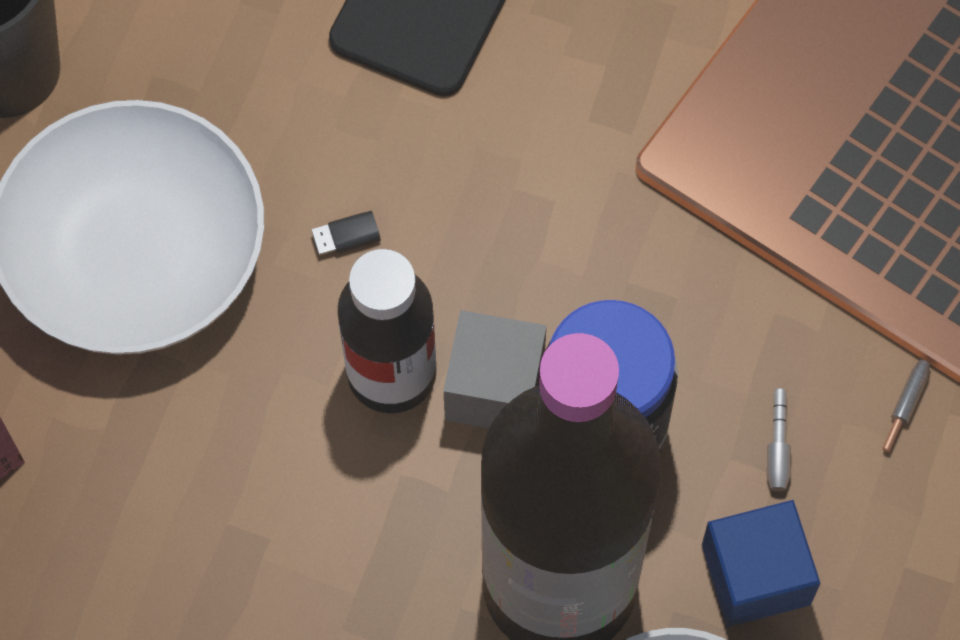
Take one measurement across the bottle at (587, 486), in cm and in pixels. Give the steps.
True span ≈ 7.4 cm
Edges: (481, 486), (657, 486)
Apparent span = 657 − 481 = 176 px
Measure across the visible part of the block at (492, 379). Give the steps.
True span ≈ 5.7 cm
Edges: (484, 426), (503, 318)
Apparent span = √((503 − 484)² + (426 − 318)²) = 110 px
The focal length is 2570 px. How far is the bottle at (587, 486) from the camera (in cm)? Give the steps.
Depth = focal length × true span / apparent span = 2570 × 7.4 / 176 = 108.1 cm
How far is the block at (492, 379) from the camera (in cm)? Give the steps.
Depth = focal length × true span / apparent span = 2570 × 5.7 / 110 = 133.2 cm
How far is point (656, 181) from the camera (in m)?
1.327
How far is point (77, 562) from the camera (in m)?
1.265
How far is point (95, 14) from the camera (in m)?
1.375
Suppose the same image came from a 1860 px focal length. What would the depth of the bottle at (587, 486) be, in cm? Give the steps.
Depth = focal length × true span / apparent span = 1860 × 7.4 / 176 = 78.2 cm
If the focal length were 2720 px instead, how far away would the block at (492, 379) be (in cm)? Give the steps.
Depth = focal length × true span / apparent span = 2720 × 5.7 / 110 = 140.9 cm
